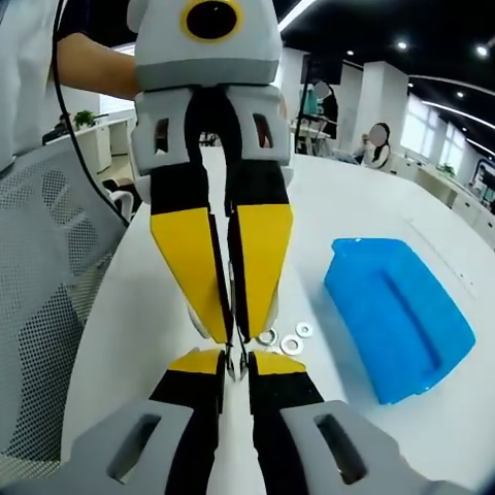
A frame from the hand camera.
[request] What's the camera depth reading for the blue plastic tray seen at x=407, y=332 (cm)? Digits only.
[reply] 17.3
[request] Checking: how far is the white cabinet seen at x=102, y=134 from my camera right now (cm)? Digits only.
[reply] 248.8
